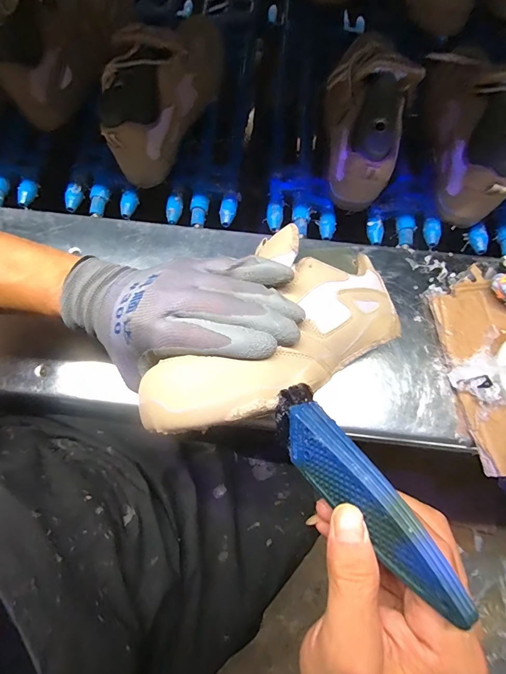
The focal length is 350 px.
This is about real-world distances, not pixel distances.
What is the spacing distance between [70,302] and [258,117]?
16.02 inches

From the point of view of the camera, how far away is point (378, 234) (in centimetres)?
48.8

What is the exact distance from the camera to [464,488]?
86.2 centimetres

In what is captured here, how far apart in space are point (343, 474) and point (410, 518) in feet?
0.119

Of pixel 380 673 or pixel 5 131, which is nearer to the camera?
pixel 380 673

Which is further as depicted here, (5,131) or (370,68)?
(5,131)

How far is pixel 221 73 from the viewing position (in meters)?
0.511

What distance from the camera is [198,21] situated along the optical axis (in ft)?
1.755

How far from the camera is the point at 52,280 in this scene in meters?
0.282

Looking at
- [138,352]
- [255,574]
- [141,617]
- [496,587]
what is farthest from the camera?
[496,587]

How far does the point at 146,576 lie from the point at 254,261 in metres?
0.291

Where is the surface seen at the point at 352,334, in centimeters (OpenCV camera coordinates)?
(8.4, -0.2, 29.6)

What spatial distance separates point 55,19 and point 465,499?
1.224 meters

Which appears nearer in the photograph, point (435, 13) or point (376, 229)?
point (376, 229)

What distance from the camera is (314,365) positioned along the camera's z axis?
253 millimetres

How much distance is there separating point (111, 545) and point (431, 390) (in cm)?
34.0

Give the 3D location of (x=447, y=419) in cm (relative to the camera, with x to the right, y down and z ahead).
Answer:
(20.4, 8.7, 37.0)

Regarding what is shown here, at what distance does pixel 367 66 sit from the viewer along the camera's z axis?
0.411 metres

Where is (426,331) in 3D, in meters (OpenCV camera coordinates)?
(0.199, -0.006, 0.403)

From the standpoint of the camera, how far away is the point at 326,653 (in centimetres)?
15.9

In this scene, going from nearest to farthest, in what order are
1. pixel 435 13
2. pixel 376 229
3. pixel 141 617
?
pixel 141 617 < pixel 376 229 < pixel 435 13

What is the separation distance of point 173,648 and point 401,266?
0.486 meters

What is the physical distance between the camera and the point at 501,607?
66.9cm
